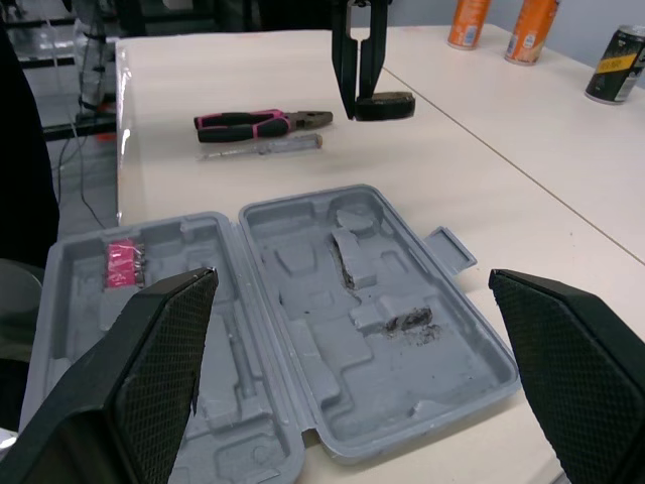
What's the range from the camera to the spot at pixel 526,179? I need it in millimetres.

395mm.

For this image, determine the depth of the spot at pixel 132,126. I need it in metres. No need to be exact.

0.44m.

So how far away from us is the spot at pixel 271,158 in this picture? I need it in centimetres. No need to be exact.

40cm.

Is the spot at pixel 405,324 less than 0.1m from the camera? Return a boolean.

False

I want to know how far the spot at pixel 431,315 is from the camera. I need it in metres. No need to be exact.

0.25m.

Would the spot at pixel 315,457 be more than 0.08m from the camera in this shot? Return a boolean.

True

